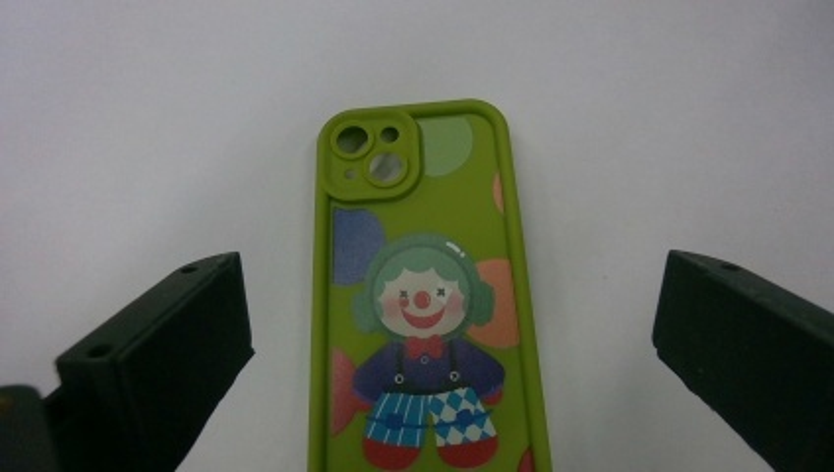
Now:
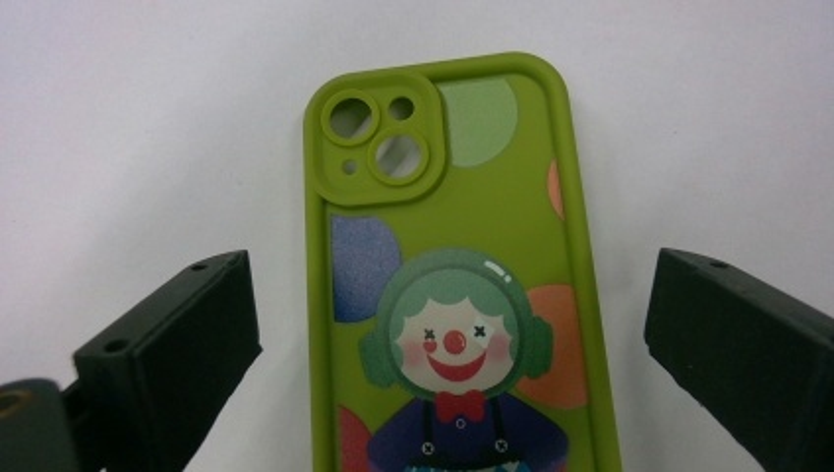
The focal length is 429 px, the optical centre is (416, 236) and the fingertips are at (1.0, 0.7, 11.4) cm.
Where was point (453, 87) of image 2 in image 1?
[427, 121]
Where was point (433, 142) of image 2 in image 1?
[412, 158]
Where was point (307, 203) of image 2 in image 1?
[317, 198]
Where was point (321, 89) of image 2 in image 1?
[331, 119]
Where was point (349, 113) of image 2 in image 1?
[351, 136]
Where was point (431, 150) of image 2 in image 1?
[410, 164]
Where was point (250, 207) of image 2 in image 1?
[271, 204]
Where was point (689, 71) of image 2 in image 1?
[597, 119]
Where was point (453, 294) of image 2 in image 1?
[422, 265]
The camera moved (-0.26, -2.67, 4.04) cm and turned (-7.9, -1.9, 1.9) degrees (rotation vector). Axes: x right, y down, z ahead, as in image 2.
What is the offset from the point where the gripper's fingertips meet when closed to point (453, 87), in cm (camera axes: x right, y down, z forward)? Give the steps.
In image 1: (427, 121)
Lens distortion: small
Corrected for the turn = (427, 121) rotated by (7.9, 1.9, -1.9) degrees = (437, 54)
Shift in y = 54 - 87 = -33 px
Pixels from centre = 54 - 236 = -182 px
Depth = (focal length · move down - pixels from centre · move ahead) / shift = (429 · (-2.67) - (-182) · 4.04) / (-33) = (-1145.43 - (-735.28)) / (-33) = -410.15 / (-33) = 12.4 cm
Right of the camera = (x - centre x) · depth / focal length = (453 - 416) · 12.4 / 429 = 1.1 cm
Down from the camera = (y - centre y) · depth / focal length = (87 - 236) · 12.4 / 429 = -4.3 cm
From the fingertips = (right, down, depth) - fingertips = (1.1, -4.3, 12.4) - (1.0, 0.7, 11.4) = (0.1, -5.0, 1.0) cm
Would closing now pinch that exact spot? no
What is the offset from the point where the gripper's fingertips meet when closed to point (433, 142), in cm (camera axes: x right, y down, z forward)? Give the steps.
In image 1: (412, 158)
Lens distortion: small
Corrected for the turn = (412, 158) rotated by (7.9, 1.9, -1.9) degrees = (423, 95)
Shift in y = 95 - 142 = -47 px
Pixels from centre = 95 - 236 = -141 px
Depth = (focal length · move down - pixels from centre · move ahead) / shift = (429 · (-2.67) - (-141) · 4.04) / (-47) = (-1145.43 - (-569.64)) / (-47) = -575.79 / (-47) = 12.3 cm
Right of the camera = (x - centre x) · depth / focal length = (433 - 416) · 12.3 / 429 = 0.5 cm
Down from the camera = (y - centre y) · depth / focal length = (142 - 236) · 12.3 / 429 = -2.7 cm
From the fingertips = (right, down, depth) - fingertips = (0.5, -2.7, 12.3) - (1.0, 0.7, 11.4) = (-0.5, -3.4, 0.9) cm
Would closing now pinch that exact spot? no
